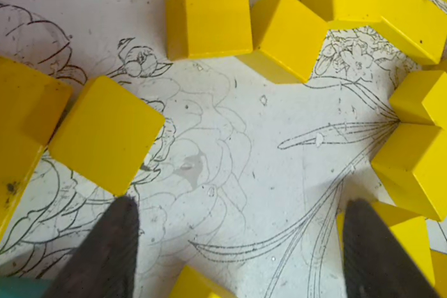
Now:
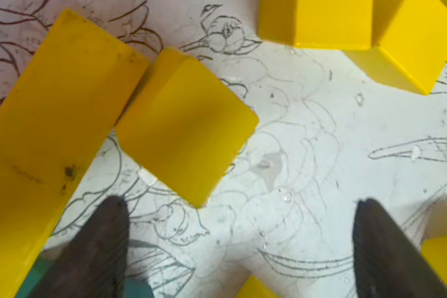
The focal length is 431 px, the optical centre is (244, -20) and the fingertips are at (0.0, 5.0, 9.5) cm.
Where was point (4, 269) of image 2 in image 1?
out of view
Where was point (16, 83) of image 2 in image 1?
out of view
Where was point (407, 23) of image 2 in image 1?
[280, 27]
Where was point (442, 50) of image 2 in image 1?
[314, 45]
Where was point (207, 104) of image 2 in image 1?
[121, 115]
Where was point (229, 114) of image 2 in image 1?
[140, 120]
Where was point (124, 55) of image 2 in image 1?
[50, 85]
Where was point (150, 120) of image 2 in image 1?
[76, 136]
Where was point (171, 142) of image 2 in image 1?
[93, 151]
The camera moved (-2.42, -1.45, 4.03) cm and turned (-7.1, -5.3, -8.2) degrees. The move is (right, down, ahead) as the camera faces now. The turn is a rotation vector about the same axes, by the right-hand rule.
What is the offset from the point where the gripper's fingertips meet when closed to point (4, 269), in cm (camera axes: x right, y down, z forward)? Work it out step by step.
In image 1: out of view, so can't triangulate
Estimated depth ≈ 11.7 cm
Right of the camera ≈ -6.5 cm
Down from the camera ≈ 7.4 cm
From the fingertips = (right, down, depth) - fingertips = (-6.5, 7.4, 11.7) - (0.0, 5.0, 9.5) = (-6.5, 2.4, 2.2) cm
Would the fingertips close on that exact spot? no
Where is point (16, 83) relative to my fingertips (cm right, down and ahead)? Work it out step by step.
In image 1: out of view, so can't triangulate
Estimated depth ≈ 12.1 cm
Right of the camera ≈ -6.4 cm
Down from the camera ≈ 2.7 cm
From the fingertips = (right, down, depth) - fingertips = (-6.4, 2.7, 12.1) - (0.0, 5.0, 9.5) = (-6.4, -2.3, 2.6) cm
Would the fingertips close on that exact spot? no
